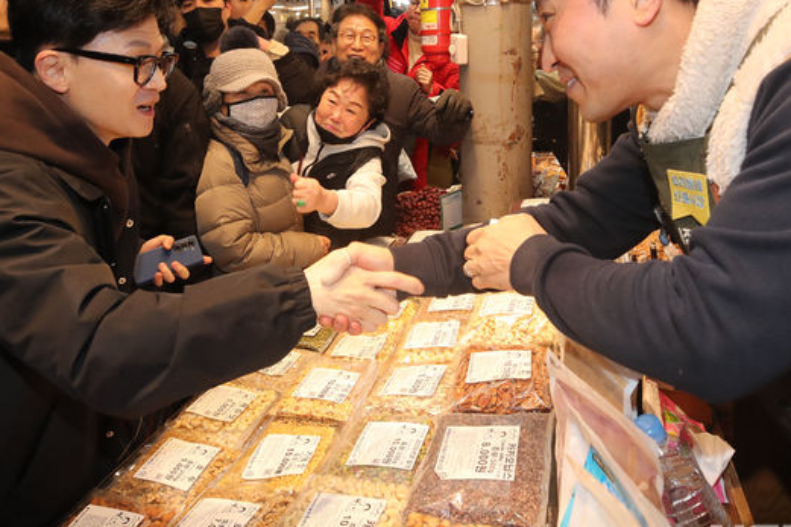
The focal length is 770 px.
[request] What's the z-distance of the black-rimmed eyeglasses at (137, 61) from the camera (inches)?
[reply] Roughly 43.2 inches.
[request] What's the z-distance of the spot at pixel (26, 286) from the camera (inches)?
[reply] Roughly 33.6 inches.
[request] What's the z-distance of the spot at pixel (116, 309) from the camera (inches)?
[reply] Roughly 34.6 inches.
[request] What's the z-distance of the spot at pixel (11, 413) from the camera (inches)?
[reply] Roughly 37.7 inches.
